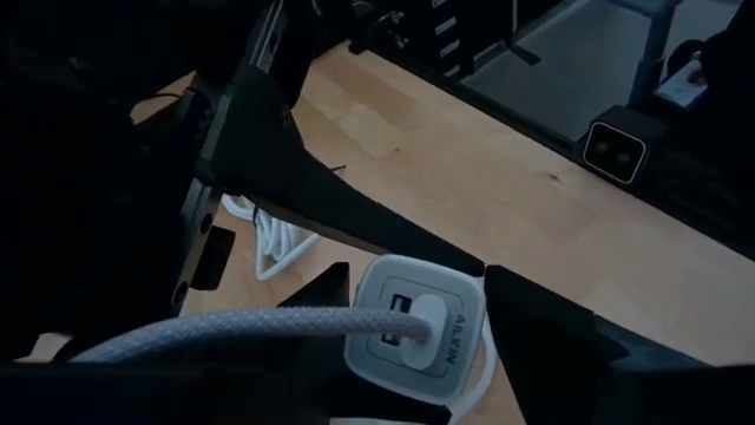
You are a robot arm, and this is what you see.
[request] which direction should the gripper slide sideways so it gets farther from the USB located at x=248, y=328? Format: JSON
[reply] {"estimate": "right"}
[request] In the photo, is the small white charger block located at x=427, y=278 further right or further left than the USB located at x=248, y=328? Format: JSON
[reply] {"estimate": "right"}
